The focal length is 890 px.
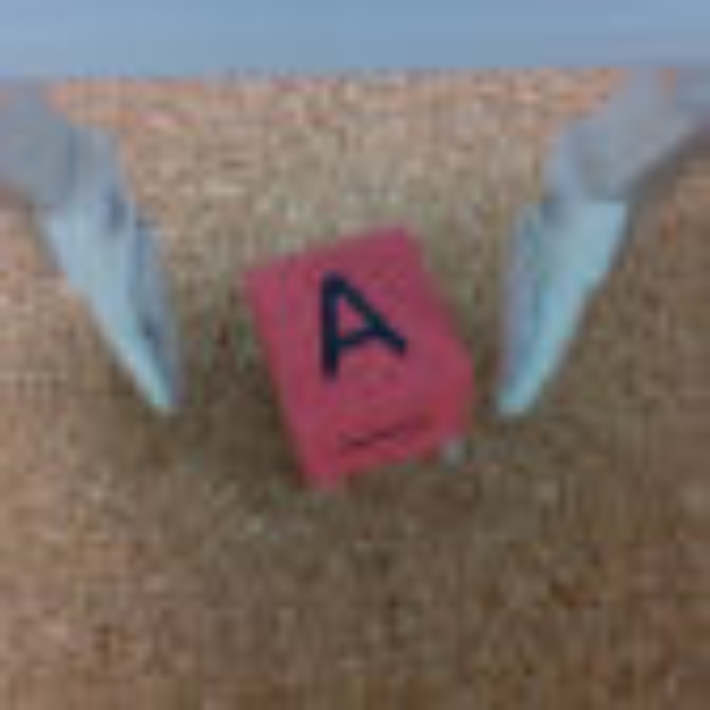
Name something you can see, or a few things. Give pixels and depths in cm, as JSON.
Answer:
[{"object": "cube", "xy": [359, 350], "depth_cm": 16.8}]

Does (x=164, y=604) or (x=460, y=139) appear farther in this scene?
(x=460, y=139)

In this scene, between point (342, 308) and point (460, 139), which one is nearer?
point (342, 308)

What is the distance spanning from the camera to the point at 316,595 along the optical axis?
6.58 inches

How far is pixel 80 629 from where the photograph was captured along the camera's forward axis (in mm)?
166

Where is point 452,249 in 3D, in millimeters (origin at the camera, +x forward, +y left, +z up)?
(199, -20, 24)

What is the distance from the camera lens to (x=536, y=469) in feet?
0.58

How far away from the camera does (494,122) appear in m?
0.21

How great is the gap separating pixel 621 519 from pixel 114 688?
0.323 ft

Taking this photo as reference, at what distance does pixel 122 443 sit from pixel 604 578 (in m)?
0.10

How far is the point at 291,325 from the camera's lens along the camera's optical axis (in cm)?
16.8

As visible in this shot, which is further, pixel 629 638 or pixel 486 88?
pixel 486 88

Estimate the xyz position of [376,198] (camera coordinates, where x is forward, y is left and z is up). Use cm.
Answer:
(20.7, -0.3, 3.7)

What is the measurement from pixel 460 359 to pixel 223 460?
56mm

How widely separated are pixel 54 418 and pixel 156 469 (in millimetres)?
25

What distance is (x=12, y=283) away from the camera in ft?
0.66

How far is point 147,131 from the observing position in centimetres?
22.0

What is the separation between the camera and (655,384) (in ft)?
0.60
